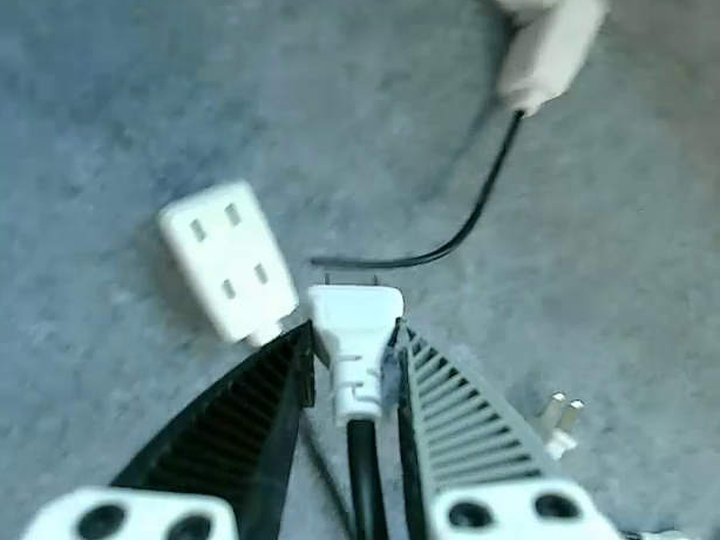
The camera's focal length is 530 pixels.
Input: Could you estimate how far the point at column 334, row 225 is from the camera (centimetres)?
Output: roughly 21.3 centimetres
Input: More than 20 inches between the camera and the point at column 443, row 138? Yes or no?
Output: no
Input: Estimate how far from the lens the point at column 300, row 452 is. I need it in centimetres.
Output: roughly 21.0 centimetres
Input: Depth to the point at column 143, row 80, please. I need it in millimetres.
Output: roughly 181 millimetres
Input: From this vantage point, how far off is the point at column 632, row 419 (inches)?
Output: roughly 11.5 inches
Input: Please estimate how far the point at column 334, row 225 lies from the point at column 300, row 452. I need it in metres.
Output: roughly 0.092 metres
